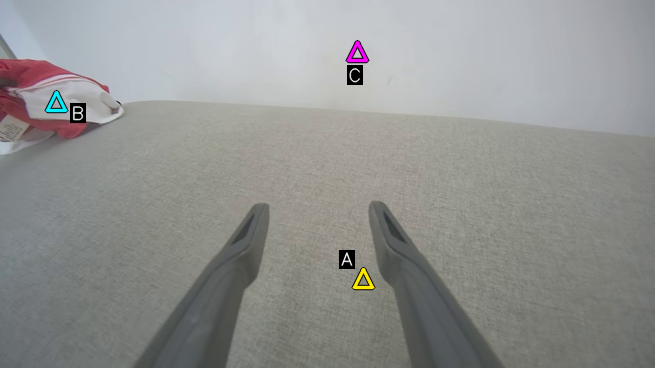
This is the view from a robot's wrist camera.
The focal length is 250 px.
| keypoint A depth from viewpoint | 14.3 centimeters |
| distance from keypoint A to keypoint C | 44.9 centimeters |
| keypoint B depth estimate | 33.4 centimeters |
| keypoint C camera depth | 45.6 centimeters |
